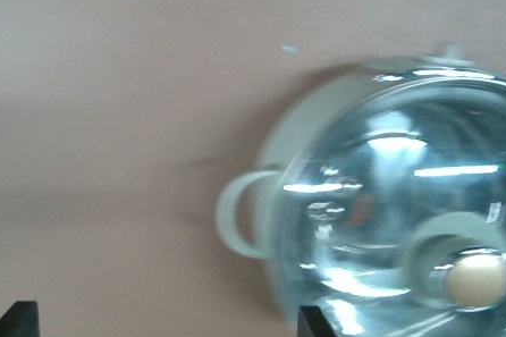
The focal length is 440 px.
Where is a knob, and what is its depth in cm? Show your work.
Location: (477, 280)
Endpoints: (470, 255), (484, 307)
Apparent span = √((484 - 470)² + (307 - 255)²) = 54 px
Real span ≈ 3.4 cm
Distance from the camera = focal length × real span / apparent span = 440 × 3.4 / 54 = 27.7 cm
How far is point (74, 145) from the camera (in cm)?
45.4
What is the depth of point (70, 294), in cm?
49.2
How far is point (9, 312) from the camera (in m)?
0.14
